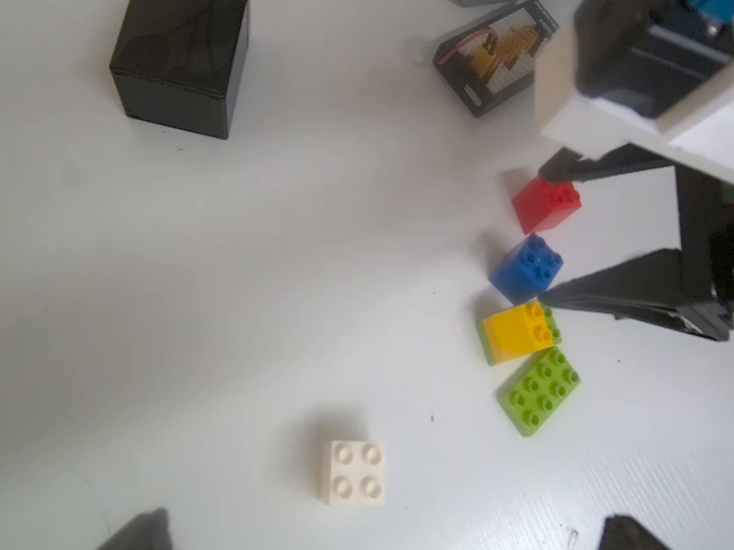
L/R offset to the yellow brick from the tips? Right: 9.1 cm.
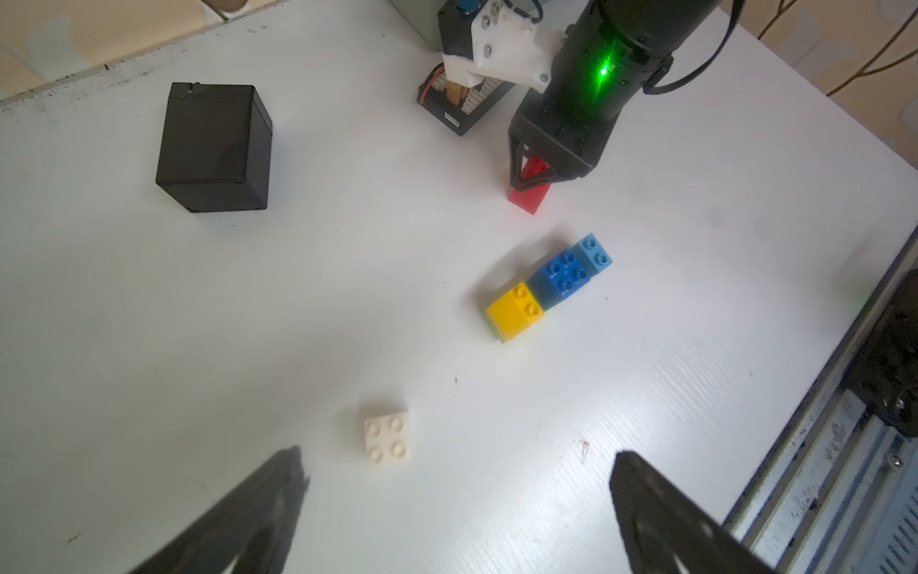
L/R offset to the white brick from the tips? Left: 4.9 cm.
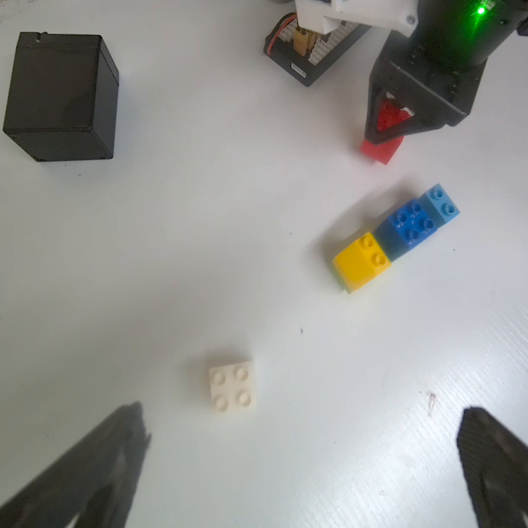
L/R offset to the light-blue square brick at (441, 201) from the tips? Right: 12.1 cm.
